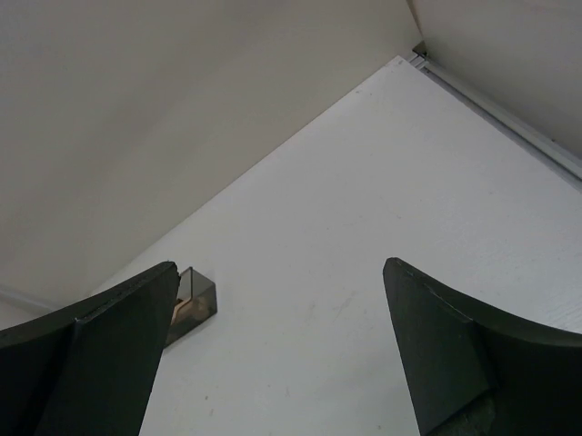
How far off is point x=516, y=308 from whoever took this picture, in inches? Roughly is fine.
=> 14 in
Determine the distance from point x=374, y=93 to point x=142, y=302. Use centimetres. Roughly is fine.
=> 71 cm
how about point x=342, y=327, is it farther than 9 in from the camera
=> yes
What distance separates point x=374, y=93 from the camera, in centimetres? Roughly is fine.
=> 73 cm
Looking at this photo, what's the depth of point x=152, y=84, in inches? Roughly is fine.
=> 27 in
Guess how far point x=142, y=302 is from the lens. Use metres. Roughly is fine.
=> 0.11 m
